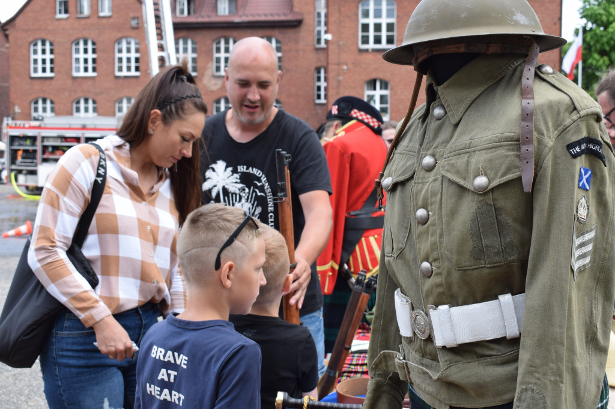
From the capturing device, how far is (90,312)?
226cm

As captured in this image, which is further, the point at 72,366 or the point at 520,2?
the point at 72,366

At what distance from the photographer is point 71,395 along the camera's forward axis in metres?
2.30

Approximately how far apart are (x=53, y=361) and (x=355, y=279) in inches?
92.6

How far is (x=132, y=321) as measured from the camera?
2.49 metres

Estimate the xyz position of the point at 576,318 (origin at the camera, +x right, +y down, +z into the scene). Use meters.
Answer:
(0.63, 0.27, 1.43)

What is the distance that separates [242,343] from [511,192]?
91cm

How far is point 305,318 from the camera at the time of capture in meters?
3.13

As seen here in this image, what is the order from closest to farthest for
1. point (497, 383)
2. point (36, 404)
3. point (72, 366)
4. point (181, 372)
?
point (497, 383) → point (181, 372) → point (72, 366) → point (36, 404)

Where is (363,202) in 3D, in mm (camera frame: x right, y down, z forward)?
(410, -16, 4469)

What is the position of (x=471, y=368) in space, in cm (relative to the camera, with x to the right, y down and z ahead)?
(42, 42, 154)

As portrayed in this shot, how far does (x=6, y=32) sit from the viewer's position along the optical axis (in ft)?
119

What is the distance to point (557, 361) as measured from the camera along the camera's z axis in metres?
1.38

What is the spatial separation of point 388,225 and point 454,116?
41cm

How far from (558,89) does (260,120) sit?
6.06 ft

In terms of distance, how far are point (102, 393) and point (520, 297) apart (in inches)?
64.7

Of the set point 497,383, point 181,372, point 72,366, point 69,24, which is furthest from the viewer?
point 69,24

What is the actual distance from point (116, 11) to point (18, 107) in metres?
8.08

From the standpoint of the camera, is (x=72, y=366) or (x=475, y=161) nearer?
(x=475, y=161)

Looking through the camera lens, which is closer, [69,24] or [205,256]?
[205,256]

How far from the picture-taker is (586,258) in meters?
1.45

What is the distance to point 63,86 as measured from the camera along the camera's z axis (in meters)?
35.2

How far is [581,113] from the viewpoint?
143cm
